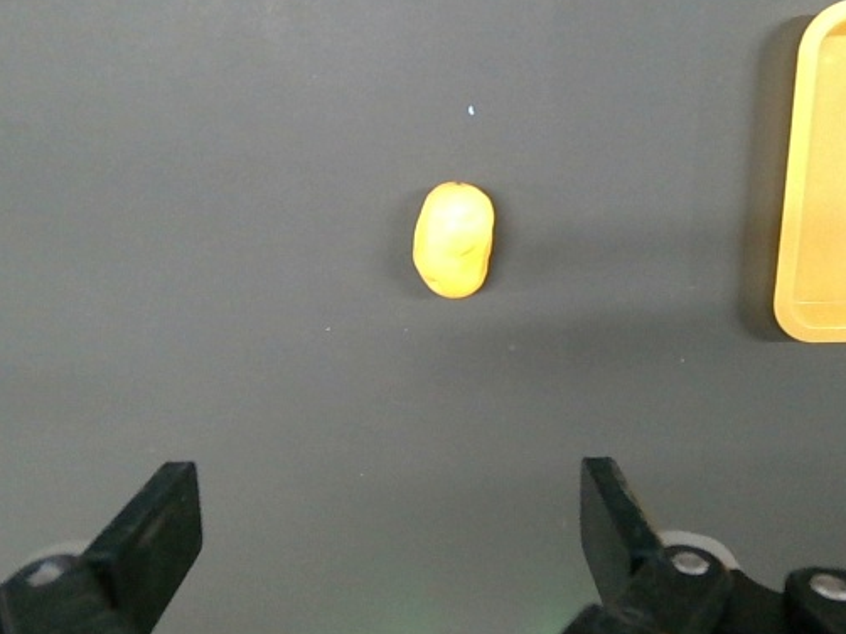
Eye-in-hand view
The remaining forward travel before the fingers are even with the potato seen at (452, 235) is 12.7 in.
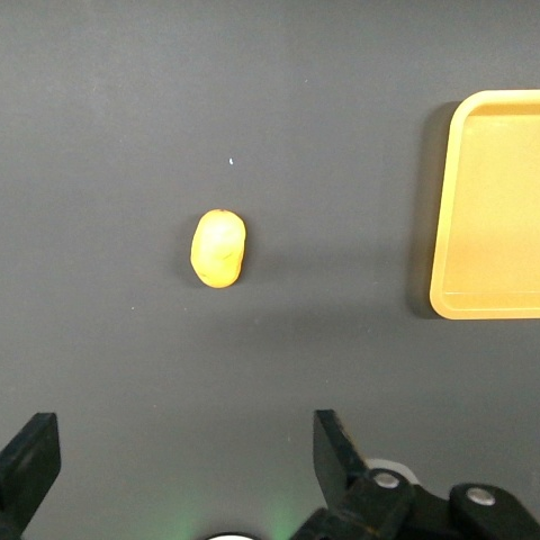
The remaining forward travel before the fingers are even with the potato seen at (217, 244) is 12.6 in.
